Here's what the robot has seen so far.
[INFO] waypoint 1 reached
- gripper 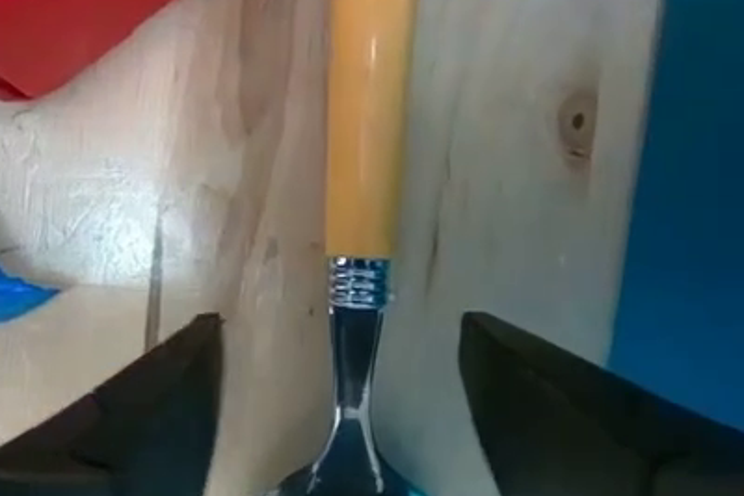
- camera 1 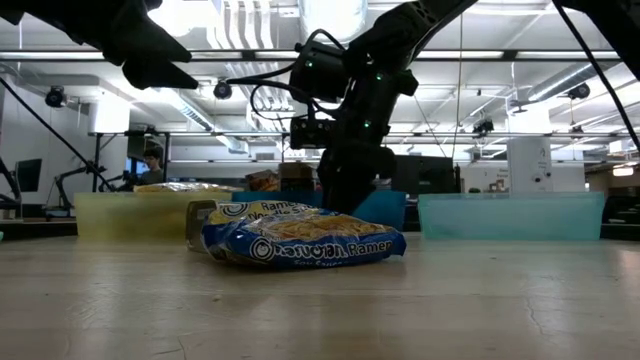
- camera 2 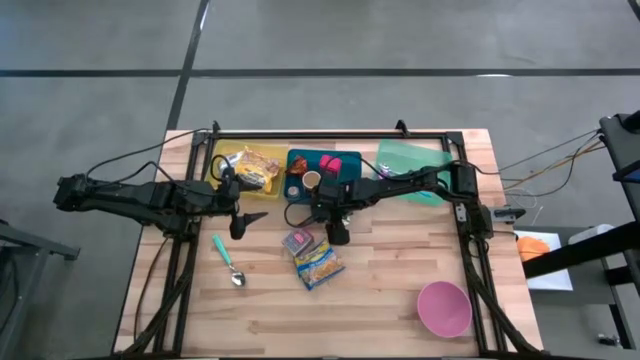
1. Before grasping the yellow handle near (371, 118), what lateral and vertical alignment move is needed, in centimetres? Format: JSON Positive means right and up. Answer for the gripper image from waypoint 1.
{"right_cm": 0.1, "up_cm": 4.1}
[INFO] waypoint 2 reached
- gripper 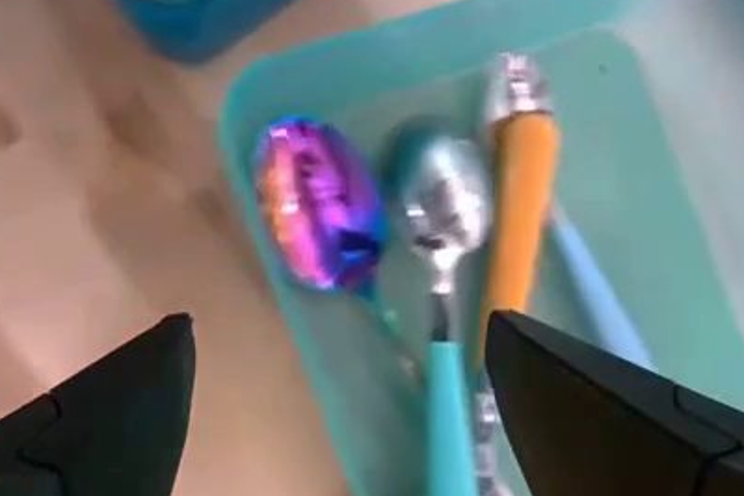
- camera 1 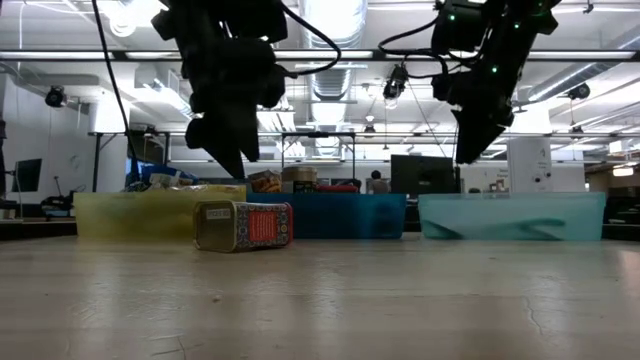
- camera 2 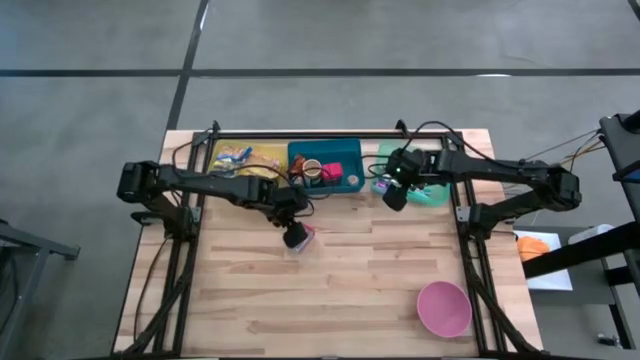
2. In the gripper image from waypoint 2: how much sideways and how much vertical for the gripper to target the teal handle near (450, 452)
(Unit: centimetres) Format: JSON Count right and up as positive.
{"right_cm": 3.9, "up_cm": -7.6}
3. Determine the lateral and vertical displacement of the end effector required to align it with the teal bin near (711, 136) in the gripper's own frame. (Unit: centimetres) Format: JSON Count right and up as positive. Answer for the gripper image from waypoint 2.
{"right_cm": 15.7, "up_cm": 1.2}
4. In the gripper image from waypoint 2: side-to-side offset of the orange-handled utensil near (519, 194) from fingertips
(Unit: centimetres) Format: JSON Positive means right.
{"right_cm": 7.0}
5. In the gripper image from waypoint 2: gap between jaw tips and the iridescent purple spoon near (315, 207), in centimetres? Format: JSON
{"value_cm": 8.9}
